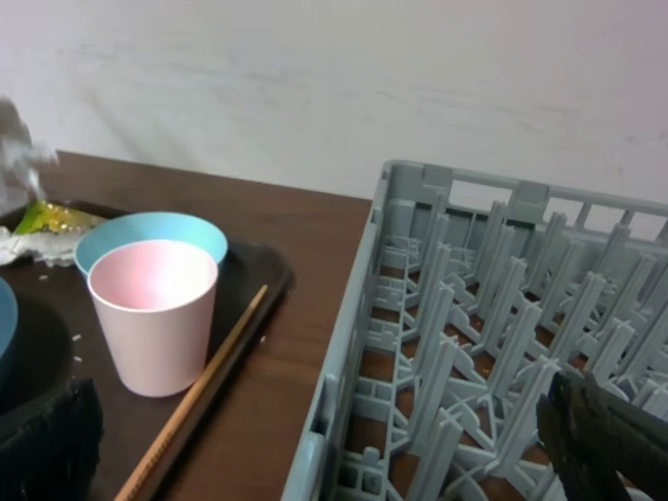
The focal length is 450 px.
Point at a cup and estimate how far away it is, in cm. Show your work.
Pixel: (155, 276)
Edges: (153, 241), (153, 395)
Apparent size = 395 - 241 = 154 px
Actual size ≈ 9.9 cm
Distance = focal length × actual size / apparent size = 450 × 9.9 / 154 = 28.9 cm
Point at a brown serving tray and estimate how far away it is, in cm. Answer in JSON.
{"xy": [56, 306], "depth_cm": 36.1}
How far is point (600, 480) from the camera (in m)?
0.072
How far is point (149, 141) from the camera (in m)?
0.639
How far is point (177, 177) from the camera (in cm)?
62.0
